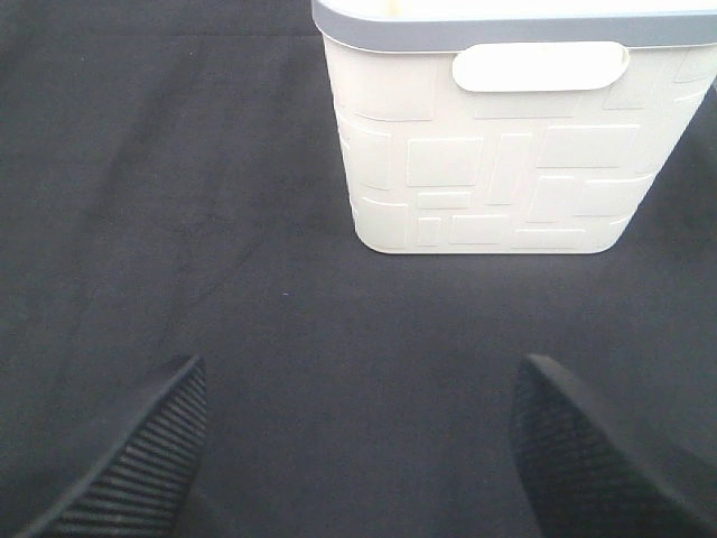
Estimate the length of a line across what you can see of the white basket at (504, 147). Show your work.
Real size ≈ 22.3 cm
Opposite edges: (337, 127), (686, 127)
Apparent size = 686 - 337 = 349 px
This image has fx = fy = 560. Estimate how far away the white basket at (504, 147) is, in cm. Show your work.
Depth = focal length * real size / apparent size = 560 * 22.3 / 349 = 35.8 cm
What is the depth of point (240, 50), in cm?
71.6
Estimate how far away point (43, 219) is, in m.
0.527
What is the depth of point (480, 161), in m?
0.384
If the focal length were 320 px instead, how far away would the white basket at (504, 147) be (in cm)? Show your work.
Depth = focal length * real size / apparent size = 320 * 22.3 / 349 = 20.4 cm
